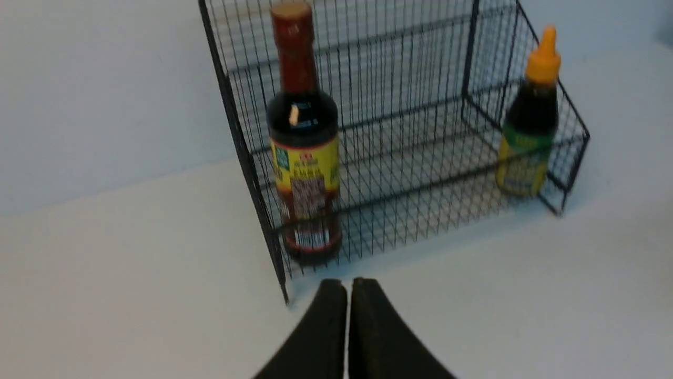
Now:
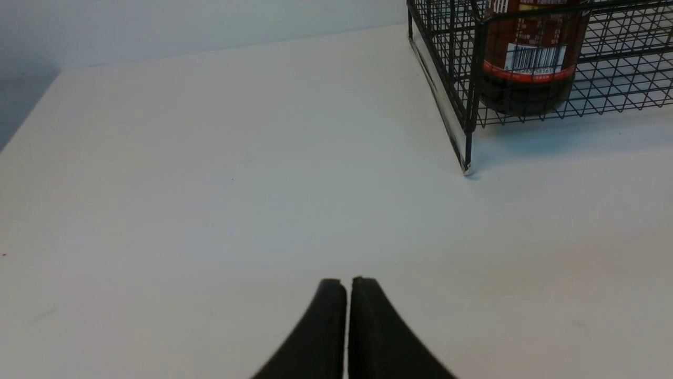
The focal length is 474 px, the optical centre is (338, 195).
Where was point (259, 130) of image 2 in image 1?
[131, 288]
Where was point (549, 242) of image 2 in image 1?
hidden
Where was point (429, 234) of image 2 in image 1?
[263, 362]
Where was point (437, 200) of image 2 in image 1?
[268, 332]
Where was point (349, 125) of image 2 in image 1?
[202, 272]
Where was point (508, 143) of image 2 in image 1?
[314, 274]
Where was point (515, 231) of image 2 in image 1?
hidden
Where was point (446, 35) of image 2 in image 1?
[264, 197]
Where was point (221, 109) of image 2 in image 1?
[96, 270]
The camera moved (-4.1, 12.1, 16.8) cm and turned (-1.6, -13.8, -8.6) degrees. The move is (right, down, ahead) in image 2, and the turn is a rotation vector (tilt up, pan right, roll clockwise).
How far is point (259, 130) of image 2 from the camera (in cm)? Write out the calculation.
In image 1: (131, 288)
Lens distortion: small
Corrected for the turn = (131, 288) rotated by (1.6, 13.8, 8.6) degrees = (247, 247)
Shift in y = 247 - 130 = 117 px
Pixels from centre = 247 - 195 = 52 px
Depth = (focal length * move down - pixels from centre * move ahead) / shift = (474 * 12.1 - 52 * 16.8) / 117 = (5735.4 - 873.6) / 117 = 4861.8 / 117 = 41.6 cm
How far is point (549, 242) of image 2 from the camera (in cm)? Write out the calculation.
In image 1: hidden, so can't triangulate
Estimated depth: about 29.6 cm
